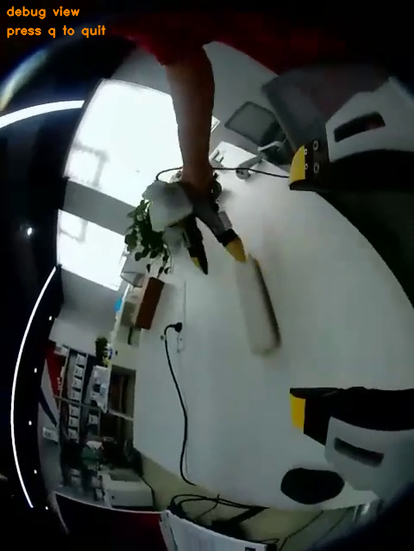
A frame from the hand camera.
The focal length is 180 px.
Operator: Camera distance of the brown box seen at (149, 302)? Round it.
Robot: 1.0 m
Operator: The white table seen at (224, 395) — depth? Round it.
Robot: 0.3 m
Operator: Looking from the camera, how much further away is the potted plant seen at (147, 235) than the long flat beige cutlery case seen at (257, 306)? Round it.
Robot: 0.7 m
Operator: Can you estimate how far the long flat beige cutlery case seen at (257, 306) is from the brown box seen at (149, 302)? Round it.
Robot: 0.8 m
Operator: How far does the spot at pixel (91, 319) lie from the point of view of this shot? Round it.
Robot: 5.0 m
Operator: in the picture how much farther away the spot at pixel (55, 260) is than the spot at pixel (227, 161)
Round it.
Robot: 2.4 m
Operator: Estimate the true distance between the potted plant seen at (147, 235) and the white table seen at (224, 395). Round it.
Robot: 0.9 m
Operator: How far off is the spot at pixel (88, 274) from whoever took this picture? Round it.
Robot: 3.9 m
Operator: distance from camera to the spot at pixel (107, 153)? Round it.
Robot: 1.9 m
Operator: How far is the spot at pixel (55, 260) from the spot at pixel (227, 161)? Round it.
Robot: 4.6 m
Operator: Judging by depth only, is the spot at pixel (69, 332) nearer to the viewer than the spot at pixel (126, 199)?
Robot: nope
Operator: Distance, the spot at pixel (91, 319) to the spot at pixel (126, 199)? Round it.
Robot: 4.4 m
